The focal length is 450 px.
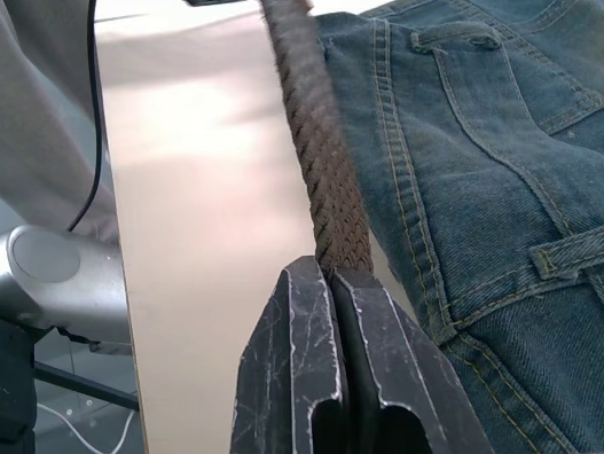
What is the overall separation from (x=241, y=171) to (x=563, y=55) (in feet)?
0.663

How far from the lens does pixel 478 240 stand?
0.602ft

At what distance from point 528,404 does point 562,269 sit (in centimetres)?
5.2

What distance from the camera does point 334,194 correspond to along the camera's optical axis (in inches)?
3.77

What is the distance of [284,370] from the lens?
61mm

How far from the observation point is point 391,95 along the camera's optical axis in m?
0.251

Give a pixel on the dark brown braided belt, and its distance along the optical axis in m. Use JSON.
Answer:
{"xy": [314, 134], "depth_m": 0.098}

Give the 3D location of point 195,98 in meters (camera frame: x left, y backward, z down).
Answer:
(0.069, -0.291, -0.084)

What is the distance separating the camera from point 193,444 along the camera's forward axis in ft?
0.579

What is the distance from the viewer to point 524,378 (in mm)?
152

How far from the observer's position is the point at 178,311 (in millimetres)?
209

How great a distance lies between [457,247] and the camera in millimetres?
182

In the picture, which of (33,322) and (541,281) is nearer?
(541,281)

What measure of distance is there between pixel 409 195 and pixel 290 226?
0.061 meters

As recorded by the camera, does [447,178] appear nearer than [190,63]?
Yes

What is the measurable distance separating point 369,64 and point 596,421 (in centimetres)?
20.7

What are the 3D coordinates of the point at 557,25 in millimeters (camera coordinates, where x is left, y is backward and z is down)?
(-161, -281, -127)

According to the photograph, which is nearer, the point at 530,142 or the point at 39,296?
the point at 530,142
